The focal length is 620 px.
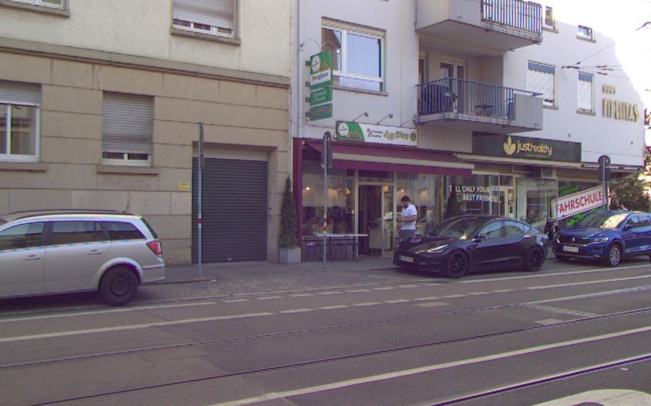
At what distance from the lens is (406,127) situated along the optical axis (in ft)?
62.2

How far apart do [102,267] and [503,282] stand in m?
7.64

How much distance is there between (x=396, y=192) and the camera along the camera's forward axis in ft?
65.2

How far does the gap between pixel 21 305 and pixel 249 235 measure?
23.8ft

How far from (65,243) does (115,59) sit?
5.62 m

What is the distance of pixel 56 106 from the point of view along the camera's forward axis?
1330 cm

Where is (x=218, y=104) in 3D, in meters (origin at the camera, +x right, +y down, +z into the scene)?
(-2.69, -2.38, 15.44)

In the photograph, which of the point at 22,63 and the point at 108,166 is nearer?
the point at 22,63

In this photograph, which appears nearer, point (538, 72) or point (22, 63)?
point (22, 63)

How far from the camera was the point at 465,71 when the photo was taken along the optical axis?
22147 mm

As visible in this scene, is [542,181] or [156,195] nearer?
[156,195]

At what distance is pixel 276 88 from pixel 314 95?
3.33 feet

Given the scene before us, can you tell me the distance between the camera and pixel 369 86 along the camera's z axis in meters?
18.2

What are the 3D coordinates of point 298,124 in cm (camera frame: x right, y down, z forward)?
(-75, -203, 1666)

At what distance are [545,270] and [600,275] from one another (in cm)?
169

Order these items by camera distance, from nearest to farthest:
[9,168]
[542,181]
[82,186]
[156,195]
[9,168] → [82,186] → [156,195] → [542,181]

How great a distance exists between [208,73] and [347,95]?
171 inches

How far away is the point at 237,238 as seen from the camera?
53.1 ft

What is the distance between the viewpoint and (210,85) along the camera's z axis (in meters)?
15.3

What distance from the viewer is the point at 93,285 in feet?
33.5

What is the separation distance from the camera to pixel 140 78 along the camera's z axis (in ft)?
47.0

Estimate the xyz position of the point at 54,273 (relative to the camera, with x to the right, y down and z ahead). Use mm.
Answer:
(-4282, 1069, 9711)

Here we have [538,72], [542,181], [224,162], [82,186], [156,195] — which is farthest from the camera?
[542,181]
